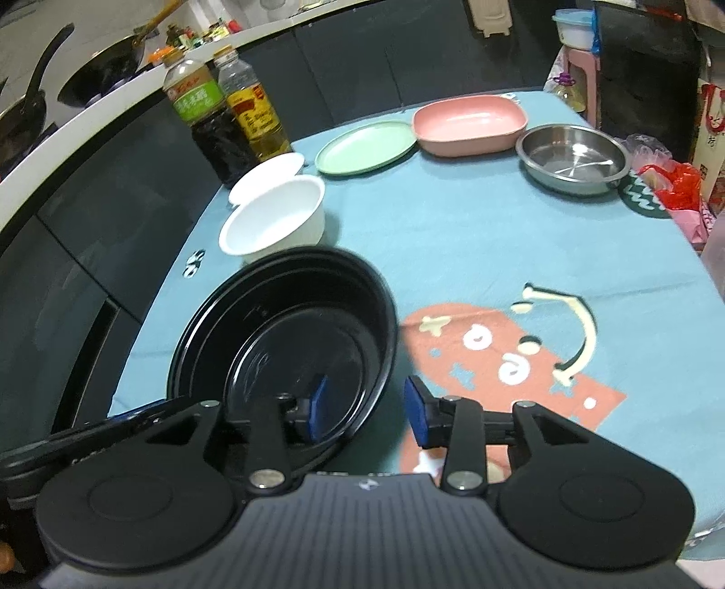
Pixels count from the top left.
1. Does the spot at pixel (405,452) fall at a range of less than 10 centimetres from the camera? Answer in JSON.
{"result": false}
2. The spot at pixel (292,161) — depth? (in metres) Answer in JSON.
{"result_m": 0.40}
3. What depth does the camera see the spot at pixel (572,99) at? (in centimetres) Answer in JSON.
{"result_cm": 91}
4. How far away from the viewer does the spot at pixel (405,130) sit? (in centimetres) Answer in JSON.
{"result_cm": 42}
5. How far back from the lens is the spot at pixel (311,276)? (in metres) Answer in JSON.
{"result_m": 0.21}
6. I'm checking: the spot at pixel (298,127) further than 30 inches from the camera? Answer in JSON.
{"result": true}
